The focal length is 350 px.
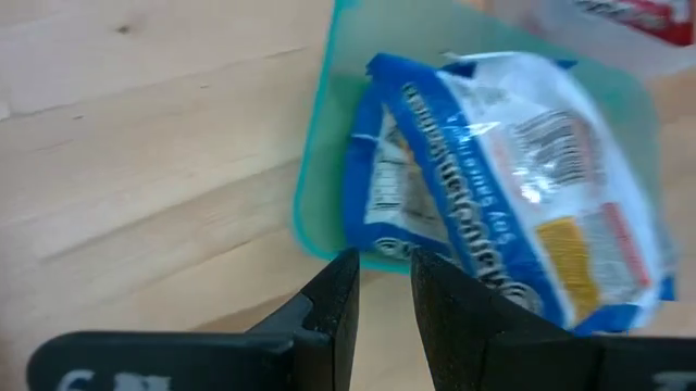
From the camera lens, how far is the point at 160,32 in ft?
0.60

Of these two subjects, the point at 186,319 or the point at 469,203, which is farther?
the point at 186,319

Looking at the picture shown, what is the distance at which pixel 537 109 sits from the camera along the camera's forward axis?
0.14m

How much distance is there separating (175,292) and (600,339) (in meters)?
0.17

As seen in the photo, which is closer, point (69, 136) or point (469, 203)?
point (469, 203)

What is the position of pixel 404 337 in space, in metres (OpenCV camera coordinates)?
(0.029, 0.077, 0.194)

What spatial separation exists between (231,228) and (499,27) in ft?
0.75

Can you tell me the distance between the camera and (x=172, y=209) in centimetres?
17.0

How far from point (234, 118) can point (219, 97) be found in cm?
1.4

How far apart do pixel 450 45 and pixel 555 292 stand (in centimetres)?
18.3

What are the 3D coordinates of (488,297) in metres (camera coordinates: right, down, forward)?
(0.028, 0.020, 0.072)

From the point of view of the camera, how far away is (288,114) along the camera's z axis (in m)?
0.20

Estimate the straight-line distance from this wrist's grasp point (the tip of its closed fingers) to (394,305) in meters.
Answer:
0.10

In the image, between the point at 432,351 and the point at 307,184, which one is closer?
the point at 432,351

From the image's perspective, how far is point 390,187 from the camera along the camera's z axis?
0.17 meters

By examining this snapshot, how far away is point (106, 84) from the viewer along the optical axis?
170 millimetres

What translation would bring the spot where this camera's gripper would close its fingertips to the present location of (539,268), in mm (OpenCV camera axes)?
(57, 6, 15)

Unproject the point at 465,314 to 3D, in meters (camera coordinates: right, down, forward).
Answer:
(0.021, 0.022, 0.066)

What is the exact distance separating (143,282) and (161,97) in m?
0.09

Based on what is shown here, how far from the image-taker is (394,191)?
0.541 ft

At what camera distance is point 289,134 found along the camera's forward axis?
195mm

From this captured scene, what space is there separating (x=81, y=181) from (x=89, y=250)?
0.03 metres

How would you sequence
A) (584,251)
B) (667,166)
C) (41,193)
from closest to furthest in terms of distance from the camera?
(584,251) < (41,193) < (667,166)

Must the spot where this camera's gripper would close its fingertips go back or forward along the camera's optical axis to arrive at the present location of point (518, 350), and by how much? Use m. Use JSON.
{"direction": "back", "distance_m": 0.061}

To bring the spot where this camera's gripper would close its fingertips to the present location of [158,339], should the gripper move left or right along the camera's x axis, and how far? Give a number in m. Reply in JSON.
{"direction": "left", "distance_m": 0.030}

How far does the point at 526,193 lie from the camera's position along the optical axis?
0.426ft

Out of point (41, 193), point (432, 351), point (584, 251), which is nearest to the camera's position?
point (432, 351)
